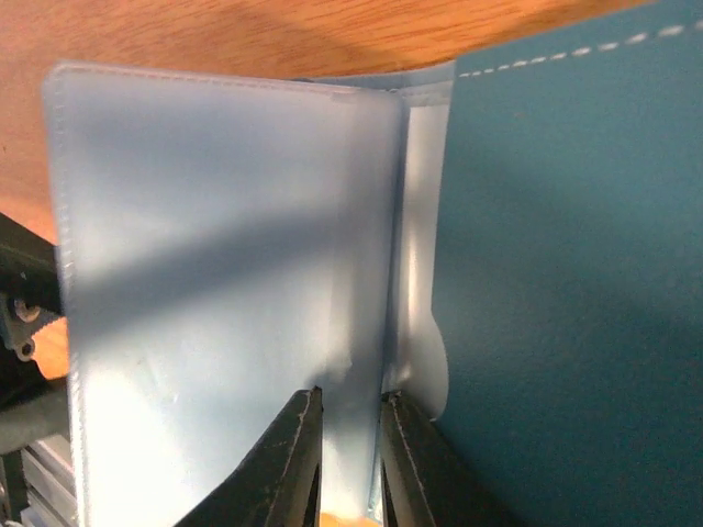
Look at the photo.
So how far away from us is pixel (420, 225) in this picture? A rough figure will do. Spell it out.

Eight centimetres.

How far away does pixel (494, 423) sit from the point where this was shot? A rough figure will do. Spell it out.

Eight centimetres.

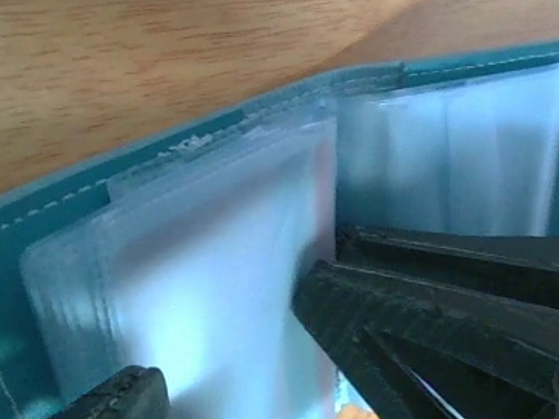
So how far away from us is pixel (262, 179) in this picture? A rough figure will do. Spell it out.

Eleven centimetres.

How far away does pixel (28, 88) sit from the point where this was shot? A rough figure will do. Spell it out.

Nine centimetres.

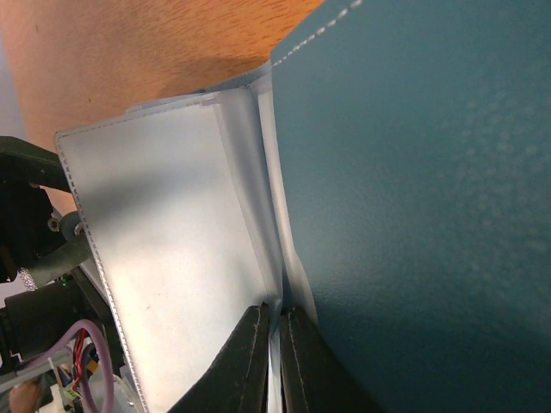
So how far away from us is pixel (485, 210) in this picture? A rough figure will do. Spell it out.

Five centimetres.

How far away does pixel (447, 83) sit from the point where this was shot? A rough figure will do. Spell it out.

Five centimetres.

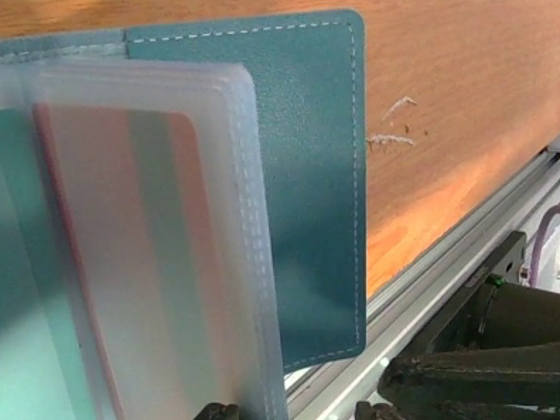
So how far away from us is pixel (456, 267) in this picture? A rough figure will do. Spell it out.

Thirty-five centimetres.

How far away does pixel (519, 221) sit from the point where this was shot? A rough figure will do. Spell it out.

Forty-five centimetres.

